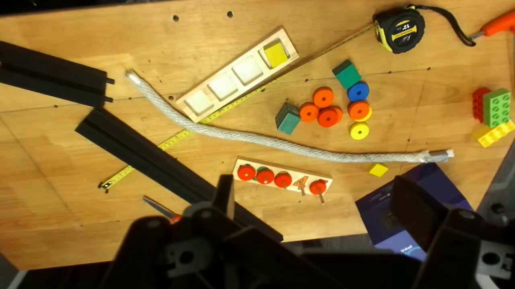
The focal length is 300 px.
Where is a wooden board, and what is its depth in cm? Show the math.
Pixel: (235, 78)
Endpoints: (186, 115), (291, 42)
Apparent size = √((291 - 186)² + (115 - 42)²) = 128 px
Real size ≈ 21.9 cm
Depth = focal length × real size / apparent size = 300 × 21.9 / 128 = 51.3 cm
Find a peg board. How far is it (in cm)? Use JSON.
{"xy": [297, 180], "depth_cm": 63.9}
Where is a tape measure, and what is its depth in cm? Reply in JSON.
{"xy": [400, 30], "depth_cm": 43.2}
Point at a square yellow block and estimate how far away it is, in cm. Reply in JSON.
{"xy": [276, 54], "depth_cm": 46.5}
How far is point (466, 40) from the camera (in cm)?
47.2
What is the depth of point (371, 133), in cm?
58.3
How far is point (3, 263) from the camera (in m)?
0.761
